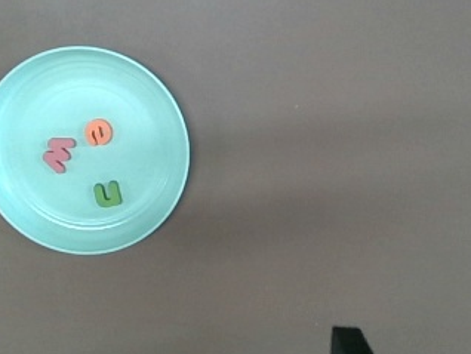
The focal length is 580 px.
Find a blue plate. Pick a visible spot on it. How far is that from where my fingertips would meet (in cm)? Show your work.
Where the fingertips would meet: pixel (167, 338), depth ≈ 16.4 cm
Blue plate: pixel (80, 131), depth ≈ 55.0 cm
Ahead = object depth - fingertip depth = 55.0 - 16.4 = 38.6 cm
Right of the fingertips ≈ -10.8 cm
Down from the fingertips ≈ -5.8 cm
Distance = sqrt(ahead^2 + right^2 + down^2) = sqrt(38.6^2 + (-10.8)^2 + (-5.8)^2) = 40.5 cm
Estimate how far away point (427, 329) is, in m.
0.58
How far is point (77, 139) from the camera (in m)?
0.55
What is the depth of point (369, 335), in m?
0.59
